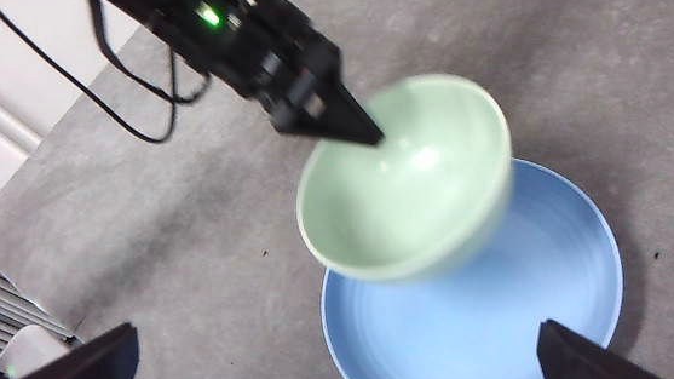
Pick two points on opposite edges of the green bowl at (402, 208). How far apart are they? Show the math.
Actual span ≈ 13.9 cm
Edges: (322, 263), (498, 107)
Apparent span = sqrt((498 - 322)^2 + (263 - 107)^2) = 235 px
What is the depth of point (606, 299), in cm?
32.3
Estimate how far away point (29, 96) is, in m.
1.288
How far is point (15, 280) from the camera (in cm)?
62.1
